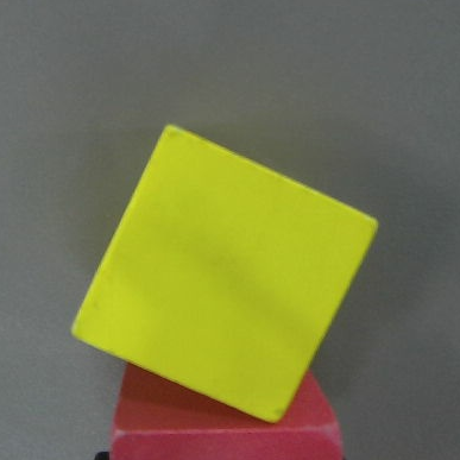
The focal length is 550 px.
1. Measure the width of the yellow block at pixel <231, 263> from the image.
2.0 in
